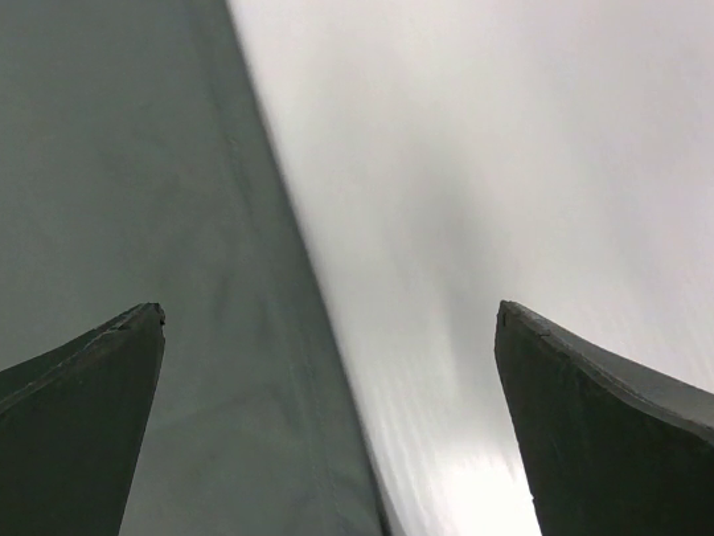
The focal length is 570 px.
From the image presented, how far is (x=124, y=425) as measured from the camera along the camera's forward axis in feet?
0.395

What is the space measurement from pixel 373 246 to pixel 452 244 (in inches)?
1.19

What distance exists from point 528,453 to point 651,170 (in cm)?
13.6

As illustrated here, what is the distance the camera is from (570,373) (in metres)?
0.104

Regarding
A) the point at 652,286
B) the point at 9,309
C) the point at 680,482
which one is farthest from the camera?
the point at 9,309

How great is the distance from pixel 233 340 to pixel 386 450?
0.072m

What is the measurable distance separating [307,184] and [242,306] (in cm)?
5.4

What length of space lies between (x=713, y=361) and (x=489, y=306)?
7.9 centimetres

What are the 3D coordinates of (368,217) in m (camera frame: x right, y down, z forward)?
(0.004, -0.020, 0.223)

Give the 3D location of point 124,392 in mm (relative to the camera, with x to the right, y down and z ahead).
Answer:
(-50, 26, 120)

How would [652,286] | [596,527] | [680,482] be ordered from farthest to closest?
[652,286]
[596,527]
[680,482]

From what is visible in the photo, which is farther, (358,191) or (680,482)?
(358,191)

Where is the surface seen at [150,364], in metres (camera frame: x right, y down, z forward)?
(-0.050, 0.023, 0.137)

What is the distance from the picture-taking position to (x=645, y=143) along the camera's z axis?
0.708ft

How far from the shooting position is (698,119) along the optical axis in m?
0.215

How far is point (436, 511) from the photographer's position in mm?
211

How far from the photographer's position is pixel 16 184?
239mm

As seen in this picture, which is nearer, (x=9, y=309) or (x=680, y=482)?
(x=680, y=482)

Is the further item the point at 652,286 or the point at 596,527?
the point at 652,286

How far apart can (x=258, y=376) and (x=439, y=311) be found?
2.90 inches

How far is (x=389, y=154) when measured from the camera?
0.224 metres

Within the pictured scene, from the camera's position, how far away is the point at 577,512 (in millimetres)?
103

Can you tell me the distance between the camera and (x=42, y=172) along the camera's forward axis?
0.238 m
